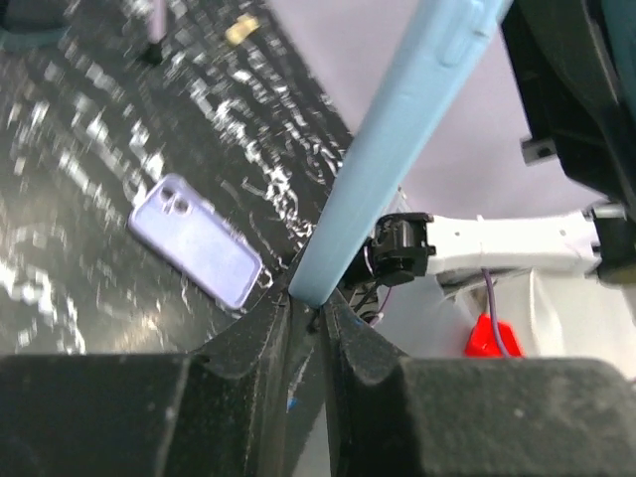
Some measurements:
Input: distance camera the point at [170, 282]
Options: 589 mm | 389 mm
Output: 389 mm
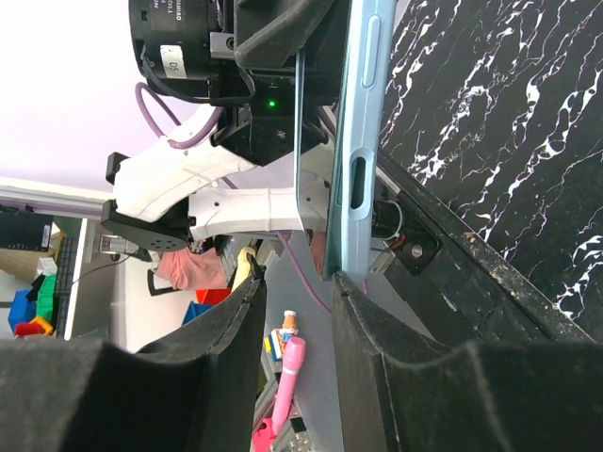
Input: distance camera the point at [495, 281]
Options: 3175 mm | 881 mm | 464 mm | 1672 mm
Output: 464 mm
